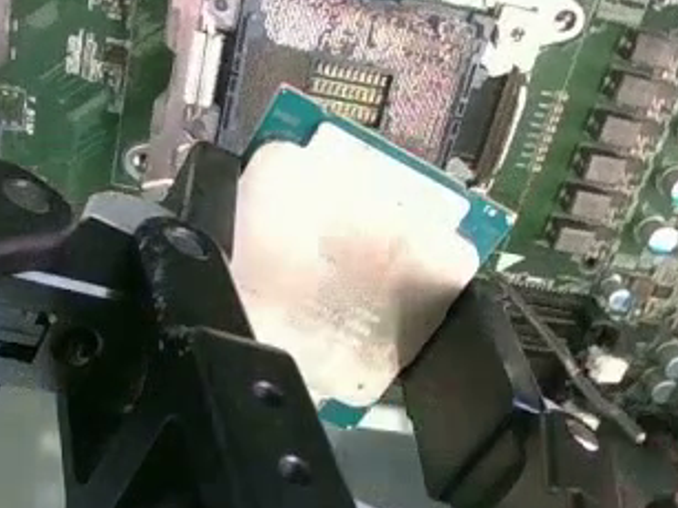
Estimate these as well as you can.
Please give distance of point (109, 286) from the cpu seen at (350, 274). 5.2 centimeters
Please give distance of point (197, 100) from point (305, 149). 8.3 centimeters
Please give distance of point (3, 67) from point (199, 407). 15.9 centimeters
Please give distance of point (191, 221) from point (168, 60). 10.5 centimeters
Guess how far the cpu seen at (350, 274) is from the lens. 14.7 centimeters
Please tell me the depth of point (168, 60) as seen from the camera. 21.5 centimeters
